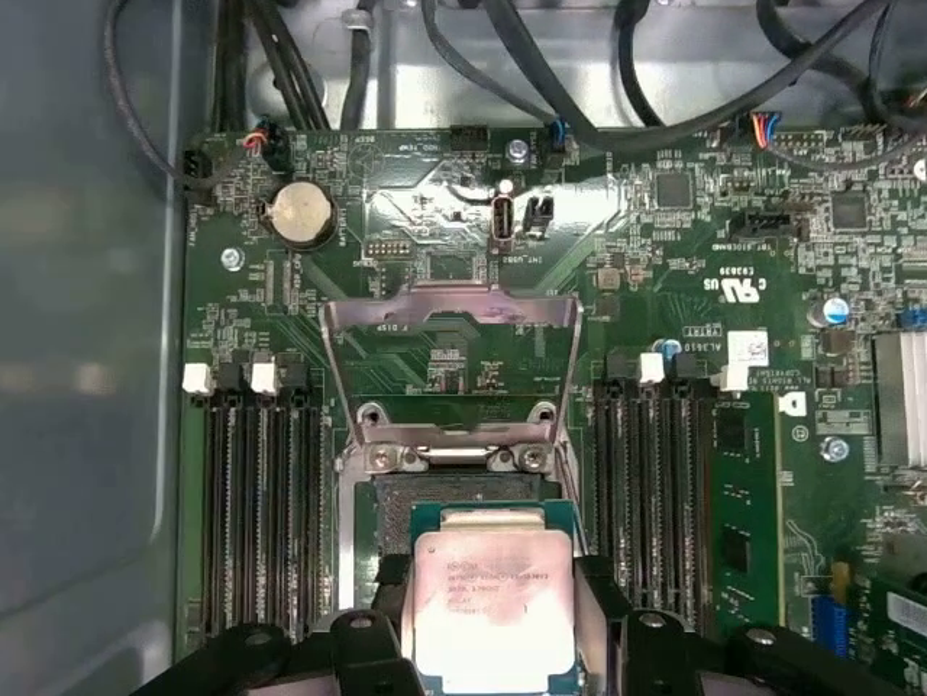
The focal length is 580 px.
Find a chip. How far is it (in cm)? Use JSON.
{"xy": [848, 206], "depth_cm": 18.8}
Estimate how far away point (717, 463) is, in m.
0.172
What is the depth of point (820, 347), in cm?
18.5
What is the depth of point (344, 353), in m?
0.187
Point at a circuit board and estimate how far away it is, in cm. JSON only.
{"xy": [706, 247], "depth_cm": 18.8}
